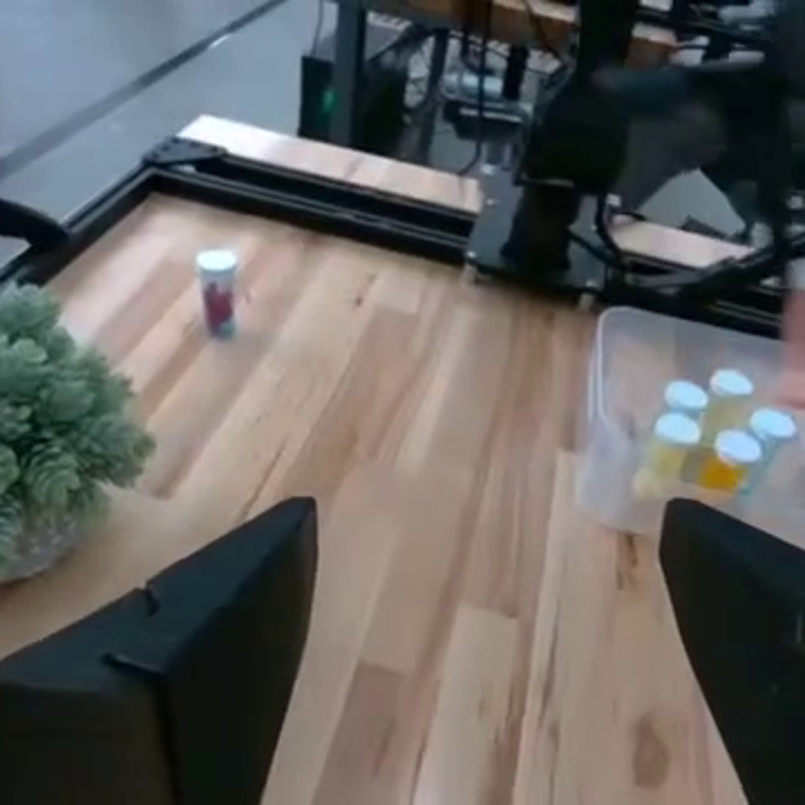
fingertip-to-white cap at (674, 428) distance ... 36 cm
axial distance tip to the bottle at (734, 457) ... 30 cm
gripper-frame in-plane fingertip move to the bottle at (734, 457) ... Right: 16 cm, down: 12 cm
